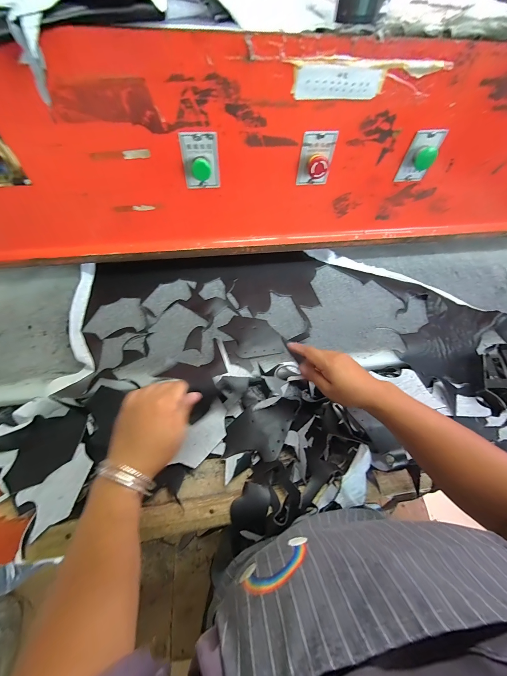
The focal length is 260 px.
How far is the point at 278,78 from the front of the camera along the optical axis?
383 mm

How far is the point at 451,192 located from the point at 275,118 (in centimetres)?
42.3

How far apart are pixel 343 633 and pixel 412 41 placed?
0.65m

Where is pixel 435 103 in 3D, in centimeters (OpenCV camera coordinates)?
(30.1, -38.8, 43.1)

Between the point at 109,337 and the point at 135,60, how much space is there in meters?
0.44

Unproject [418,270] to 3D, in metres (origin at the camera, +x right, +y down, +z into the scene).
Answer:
(0.444, -0.183, 0.702)

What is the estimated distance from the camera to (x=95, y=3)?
310mm

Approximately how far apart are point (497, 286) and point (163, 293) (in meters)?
0.84

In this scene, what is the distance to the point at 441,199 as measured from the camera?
578 mm

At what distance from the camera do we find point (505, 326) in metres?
0.59

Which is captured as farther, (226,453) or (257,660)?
(226,453)

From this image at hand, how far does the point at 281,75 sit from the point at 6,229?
57.5 cm

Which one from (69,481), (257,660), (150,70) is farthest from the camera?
(69,481)

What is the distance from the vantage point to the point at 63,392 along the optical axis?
0.46 m

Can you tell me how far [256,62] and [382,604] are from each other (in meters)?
0.59

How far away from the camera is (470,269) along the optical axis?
0.70m

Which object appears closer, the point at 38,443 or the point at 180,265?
the point at 38,443

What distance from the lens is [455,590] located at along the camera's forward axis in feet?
0.55

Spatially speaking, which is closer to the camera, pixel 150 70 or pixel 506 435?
pixel 150 70

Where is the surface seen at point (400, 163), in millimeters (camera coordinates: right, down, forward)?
(290, -345, 514)

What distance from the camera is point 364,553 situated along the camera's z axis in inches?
8.03

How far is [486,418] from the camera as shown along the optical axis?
19.44 inches

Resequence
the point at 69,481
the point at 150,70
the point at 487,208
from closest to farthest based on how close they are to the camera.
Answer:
the point at 150,70 → the point at 69,481 → the point at 487,208
